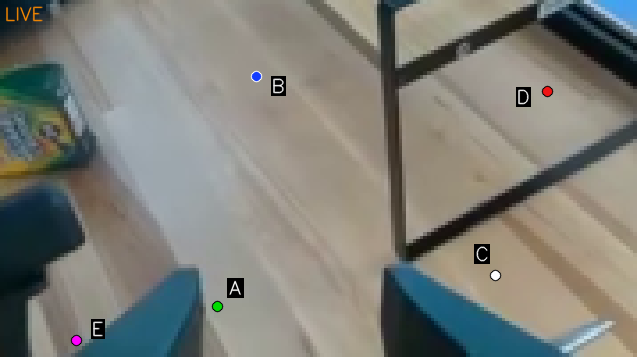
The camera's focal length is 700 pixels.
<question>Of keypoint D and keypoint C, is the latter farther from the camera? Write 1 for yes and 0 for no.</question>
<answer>0</answer>
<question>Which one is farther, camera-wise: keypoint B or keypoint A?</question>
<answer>Keypoint B</answer>
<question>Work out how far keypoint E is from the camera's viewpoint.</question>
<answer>About 40 cm</answer>
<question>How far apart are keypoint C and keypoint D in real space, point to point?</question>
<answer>About 16 cm</answer>
